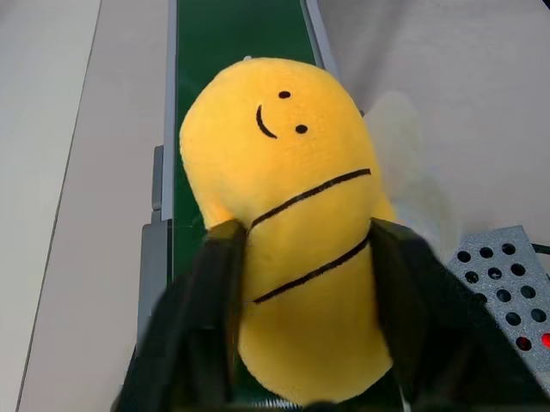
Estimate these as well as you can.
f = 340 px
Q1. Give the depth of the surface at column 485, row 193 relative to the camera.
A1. 0.187 m.

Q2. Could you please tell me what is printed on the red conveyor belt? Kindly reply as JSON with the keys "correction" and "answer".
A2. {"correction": "The conveyor belt is green, not red.", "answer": "No print is visible on the part of the belt in view."}

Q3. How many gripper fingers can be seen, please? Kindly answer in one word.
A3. Two

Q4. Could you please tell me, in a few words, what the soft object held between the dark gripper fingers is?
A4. A plush bee toy

